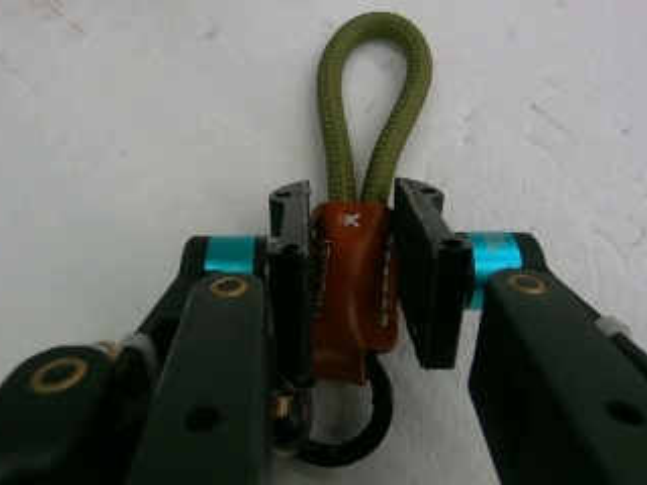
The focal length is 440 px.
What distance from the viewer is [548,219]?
11.3 cm

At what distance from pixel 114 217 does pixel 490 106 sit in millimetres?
107

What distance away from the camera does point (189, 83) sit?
0.416 ft

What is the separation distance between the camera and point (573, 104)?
0.125 m

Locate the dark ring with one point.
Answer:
[348, 425]

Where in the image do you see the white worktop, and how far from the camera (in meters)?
[71, 122], 0.123 meters

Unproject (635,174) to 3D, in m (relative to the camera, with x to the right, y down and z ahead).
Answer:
(0.083, -0.018, 0.117)

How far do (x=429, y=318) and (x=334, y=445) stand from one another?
36 millimetres

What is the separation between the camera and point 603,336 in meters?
0.058

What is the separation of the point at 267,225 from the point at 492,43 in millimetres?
88

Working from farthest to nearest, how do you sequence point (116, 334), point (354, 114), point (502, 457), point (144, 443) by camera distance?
point (354, 114) → point (116, 334) → point (502, 457) → point (144, 443)

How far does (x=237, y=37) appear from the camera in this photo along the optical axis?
0.436 feet

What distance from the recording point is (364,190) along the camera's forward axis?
0.102m

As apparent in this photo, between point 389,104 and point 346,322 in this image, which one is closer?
point 346,322

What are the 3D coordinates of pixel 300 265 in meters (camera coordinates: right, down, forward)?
(-0.004, 0.004, 0.075)

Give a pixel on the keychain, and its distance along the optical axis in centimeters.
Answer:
[354, 289], 8.6 centimeters

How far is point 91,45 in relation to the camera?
132 mm

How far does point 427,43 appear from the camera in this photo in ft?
0.412

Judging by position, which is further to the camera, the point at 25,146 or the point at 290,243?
the point at 25,146

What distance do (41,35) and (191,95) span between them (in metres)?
0.054
